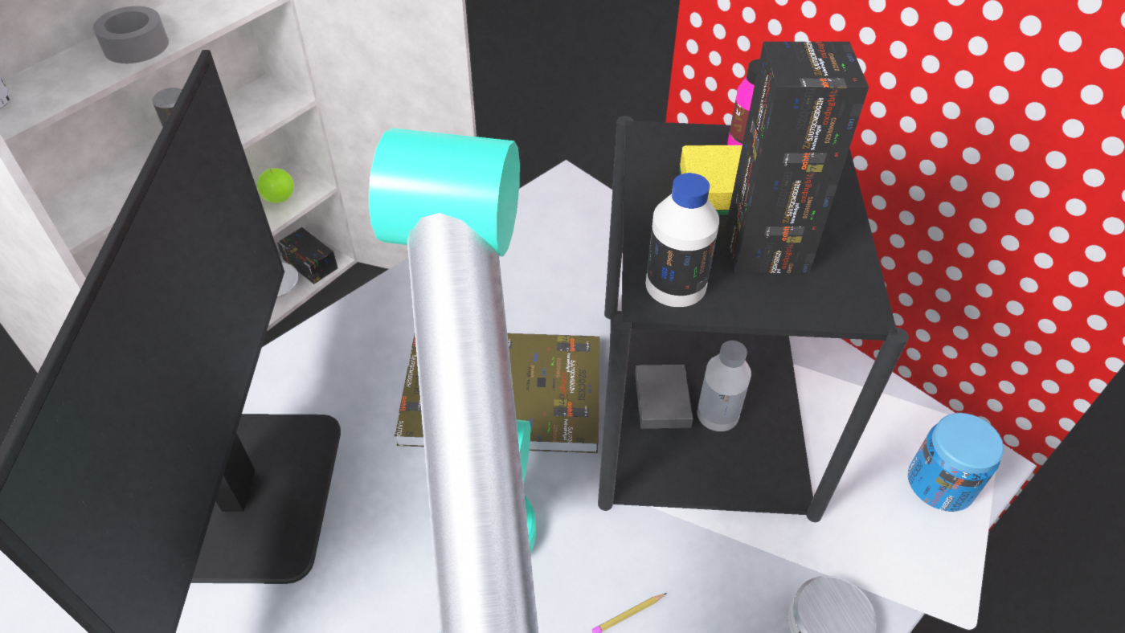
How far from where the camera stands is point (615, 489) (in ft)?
3.333

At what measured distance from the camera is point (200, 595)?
0.936m

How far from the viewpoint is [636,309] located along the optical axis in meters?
0.776

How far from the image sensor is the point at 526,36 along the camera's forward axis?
3009mm

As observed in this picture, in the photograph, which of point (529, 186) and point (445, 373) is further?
point (529, 186)

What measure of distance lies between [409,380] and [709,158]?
48.1cm

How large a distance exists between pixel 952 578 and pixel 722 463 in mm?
277

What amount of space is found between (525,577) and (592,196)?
0.915 meters

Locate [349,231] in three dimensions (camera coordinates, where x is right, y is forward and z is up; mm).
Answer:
(-542, 2192, 215)

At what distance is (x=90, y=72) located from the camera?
152.1 cm

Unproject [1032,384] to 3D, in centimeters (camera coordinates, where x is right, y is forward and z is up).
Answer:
(72.4, 133.1, -10.5)

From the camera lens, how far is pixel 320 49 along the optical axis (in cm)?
179.0

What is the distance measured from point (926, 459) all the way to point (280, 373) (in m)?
0.804

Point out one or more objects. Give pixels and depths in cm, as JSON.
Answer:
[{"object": "box", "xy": [663, 397], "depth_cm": 107.9}, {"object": "jar", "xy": [955, 462], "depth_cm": 94.2}]

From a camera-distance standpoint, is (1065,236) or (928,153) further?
(928,153)

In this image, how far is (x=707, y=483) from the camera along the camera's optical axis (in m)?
1.022

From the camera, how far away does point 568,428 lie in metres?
1.055

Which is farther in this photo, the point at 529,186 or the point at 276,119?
the point at 276,119
